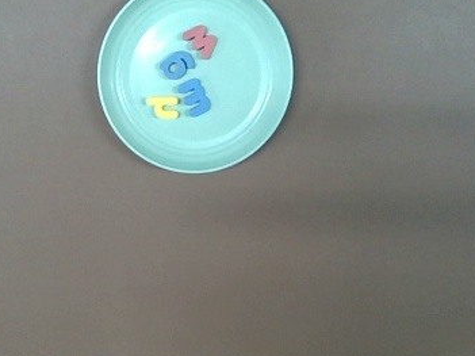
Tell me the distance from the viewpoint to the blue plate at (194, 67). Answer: Maybe 55.1 centimetres.
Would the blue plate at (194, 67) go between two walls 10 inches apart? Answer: Yes.
